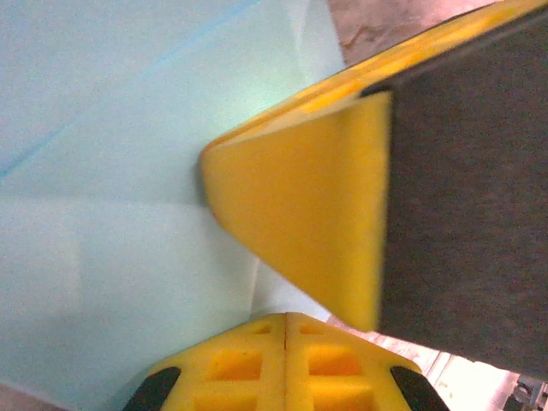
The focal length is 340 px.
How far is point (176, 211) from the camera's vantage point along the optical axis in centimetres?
6.8

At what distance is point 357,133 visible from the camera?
4.0cm

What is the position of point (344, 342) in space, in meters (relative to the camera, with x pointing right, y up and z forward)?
(0.014, -0.029, 0.072)

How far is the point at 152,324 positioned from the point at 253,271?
1.07 inches

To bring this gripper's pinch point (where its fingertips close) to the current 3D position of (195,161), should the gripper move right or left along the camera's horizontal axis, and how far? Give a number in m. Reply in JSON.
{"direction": "left", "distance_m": 0.018}

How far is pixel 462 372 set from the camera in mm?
297

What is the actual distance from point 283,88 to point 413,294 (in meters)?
0.054

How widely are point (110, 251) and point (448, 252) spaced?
56 mm

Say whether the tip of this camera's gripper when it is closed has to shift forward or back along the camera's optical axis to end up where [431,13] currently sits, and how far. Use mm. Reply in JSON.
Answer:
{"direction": "forward", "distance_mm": 22}

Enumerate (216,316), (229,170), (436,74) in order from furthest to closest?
1. (216,316)
2. (229,170)
3. (436,74)

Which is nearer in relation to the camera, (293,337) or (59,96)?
(59,96)

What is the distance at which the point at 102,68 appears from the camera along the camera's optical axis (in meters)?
0.053

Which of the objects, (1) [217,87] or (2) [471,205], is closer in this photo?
(2) [471,205]

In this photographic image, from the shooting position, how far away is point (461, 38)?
0.044 m

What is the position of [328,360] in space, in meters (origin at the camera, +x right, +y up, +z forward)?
(0.011, -0.033, 0.072)

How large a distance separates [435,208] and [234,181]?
1.31 inches

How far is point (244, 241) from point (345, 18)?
0.065 meters

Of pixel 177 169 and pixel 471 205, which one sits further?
pixel 177 169

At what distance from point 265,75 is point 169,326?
5.9 centimetres

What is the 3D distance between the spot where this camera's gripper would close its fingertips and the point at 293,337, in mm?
19

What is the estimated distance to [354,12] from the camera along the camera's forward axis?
0.089 m

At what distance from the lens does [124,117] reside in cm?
5.7

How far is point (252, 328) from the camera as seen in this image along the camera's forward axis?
0.080 metres

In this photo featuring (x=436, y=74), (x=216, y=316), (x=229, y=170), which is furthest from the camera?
(x=216, y=316)

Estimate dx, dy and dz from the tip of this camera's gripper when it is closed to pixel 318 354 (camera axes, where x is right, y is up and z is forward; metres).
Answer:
(0.007, 0.004, -0.022)

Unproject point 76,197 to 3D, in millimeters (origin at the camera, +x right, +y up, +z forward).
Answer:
(-33, 1, 55)

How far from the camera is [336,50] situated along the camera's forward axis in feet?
0.287
